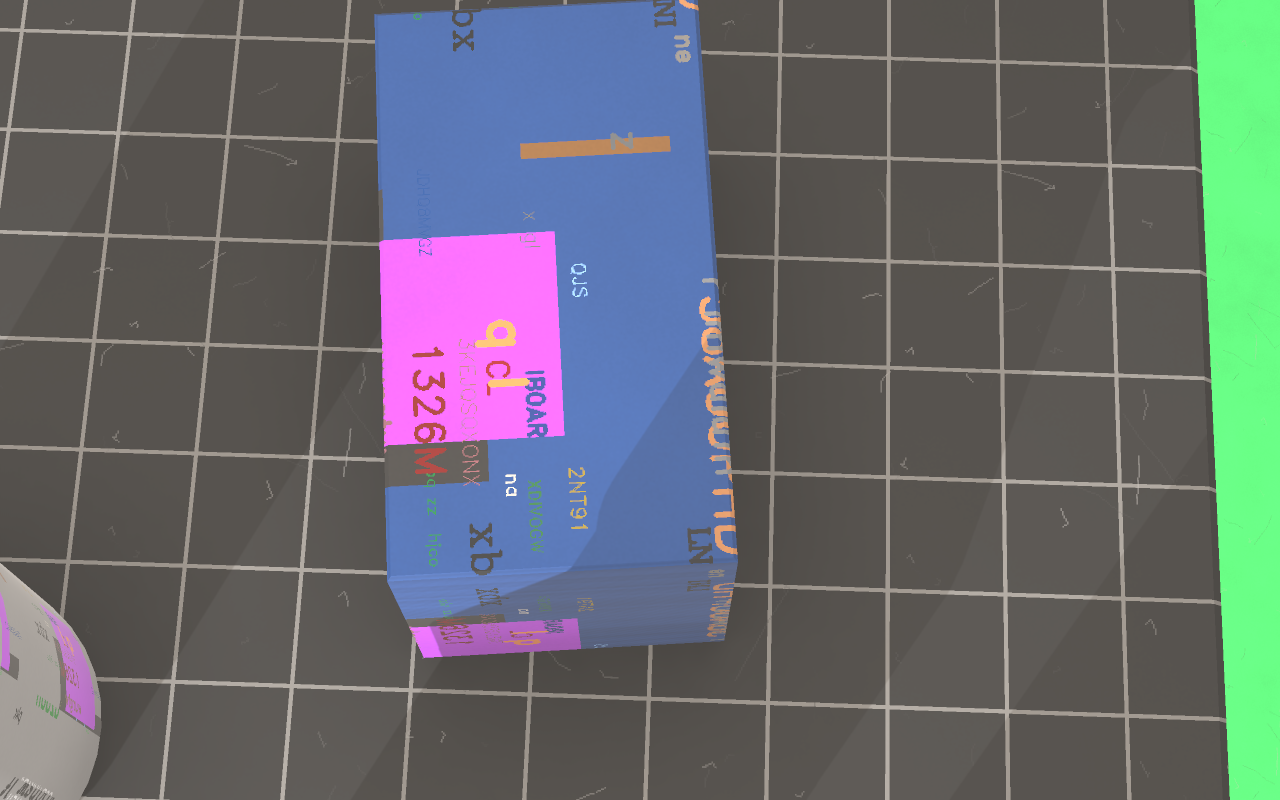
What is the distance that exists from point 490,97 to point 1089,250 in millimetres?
148

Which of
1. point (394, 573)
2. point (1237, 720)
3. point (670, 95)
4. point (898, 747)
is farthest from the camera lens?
point (1237, 720)

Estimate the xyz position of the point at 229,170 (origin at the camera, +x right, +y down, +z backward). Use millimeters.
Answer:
(-93, -52, -503)

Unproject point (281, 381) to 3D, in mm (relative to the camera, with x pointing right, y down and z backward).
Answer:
(-79, -4, -488)

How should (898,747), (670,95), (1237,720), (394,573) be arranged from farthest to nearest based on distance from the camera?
(1237,720) > (898,747) > (670,95) > (394,573)

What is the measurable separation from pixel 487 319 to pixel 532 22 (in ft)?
0.203

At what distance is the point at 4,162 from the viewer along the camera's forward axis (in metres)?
0.504

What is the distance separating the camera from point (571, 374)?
0.412 meters

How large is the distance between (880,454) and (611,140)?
0.102m

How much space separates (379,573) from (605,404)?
0.292ft

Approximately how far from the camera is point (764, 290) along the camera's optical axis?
1.623 ft

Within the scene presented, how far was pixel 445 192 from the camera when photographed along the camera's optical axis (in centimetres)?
42.3

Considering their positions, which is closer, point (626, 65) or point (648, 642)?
point (626, 65)

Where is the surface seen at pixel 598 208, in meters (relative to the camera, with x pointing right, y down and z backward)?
(-0.008, -0.036, -0.422)

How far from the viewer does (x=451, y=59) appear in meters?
0.432

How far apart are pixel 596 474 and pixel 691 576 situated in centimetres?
2.6

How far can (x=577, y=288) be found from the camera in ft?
1.369

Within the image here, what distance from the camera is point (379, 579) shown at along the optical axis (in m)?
0.475

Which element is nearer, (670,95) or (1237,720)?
(670,95)

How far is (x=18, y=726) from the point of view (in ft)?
1.321

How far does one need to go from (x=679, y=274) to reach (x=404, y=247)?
5.2cm

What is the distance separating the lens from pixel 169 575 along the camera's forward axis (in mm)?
475
